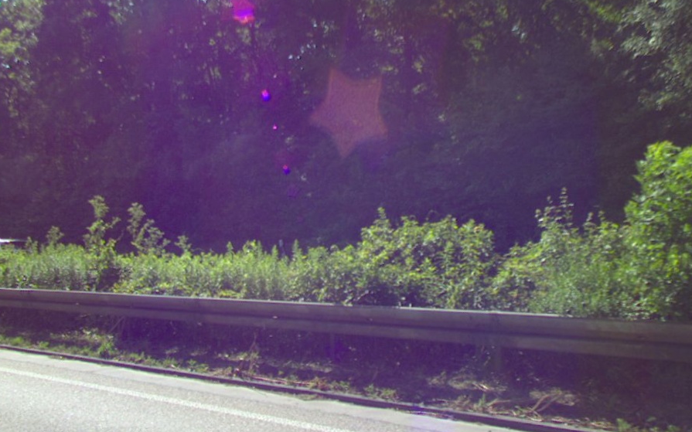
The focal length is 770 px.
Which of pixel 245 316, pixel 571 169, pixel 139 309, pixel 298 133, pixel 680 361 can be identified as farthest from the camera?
pixel 298 133

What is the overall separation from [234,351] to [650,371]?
16.1ft

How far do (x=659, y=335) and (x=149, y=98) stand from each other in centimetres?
3480

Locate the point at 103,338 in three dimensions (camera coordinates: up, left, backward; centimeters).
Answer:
(-175, 358, -1113)

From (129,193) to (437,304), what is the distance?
102ft

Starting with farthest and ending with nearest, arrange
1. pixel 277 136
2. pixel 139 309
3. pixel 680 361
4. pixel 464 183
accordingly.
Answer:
pixel 277 136
pixel 464 183
pixel 139 309
pixel 680 361

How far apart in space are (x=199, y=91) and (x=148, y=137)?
6.21 meters

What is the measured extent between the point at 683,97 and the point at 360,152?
11.5 m

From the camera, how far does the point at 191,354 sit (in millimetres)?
9448

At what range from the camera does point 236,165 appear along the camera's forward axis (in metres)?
31.0

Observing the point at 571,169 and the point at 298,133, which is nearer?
the point at 571,169

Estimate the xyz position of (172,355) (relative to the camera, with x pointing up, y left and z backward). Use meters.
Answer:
(-1.70, 2.19, -9.56)

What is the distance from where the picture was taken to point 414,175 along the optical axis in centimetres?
2809

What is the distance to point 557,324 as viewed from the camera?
21.5 feet

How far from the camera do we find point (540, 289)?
301 inches

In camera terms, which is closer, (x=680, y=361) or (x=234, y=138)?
(x=680, y=361)

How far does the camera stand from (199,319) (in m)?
9.30

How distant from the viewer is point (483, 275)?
844cm

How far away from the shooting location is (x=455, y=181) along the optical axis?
2697 cm

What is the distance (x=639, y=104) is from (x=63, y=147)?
133 feet

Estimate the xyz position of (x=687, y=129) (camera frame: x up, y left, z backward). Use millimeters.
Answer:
(2296, -9350, -21893)

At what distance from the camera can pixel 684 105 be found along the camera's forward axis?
68.7 feet

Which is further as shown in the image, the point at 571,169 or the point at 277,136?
the point at 277,136
